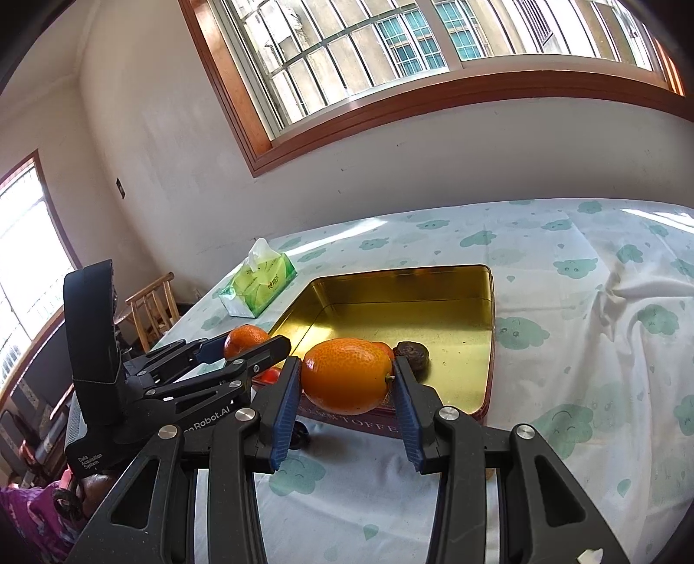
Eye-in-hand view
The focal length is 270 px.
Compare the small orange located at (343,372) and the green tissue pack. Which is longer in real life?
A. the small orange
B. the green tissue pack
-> B
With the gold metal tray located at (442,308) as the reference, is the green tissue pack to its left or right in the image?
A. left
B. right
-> A
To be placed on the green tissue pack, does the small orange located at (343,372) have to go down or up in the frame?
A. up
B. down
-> A
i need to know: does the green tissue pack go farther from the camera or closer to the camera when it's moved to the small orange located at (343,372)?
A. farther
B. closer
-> B
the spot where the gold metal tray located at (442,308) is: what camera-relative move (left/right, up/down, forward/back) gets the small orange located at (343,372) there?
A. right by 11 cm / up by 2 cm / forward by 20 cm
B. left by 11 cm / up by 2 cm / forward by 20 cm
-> A
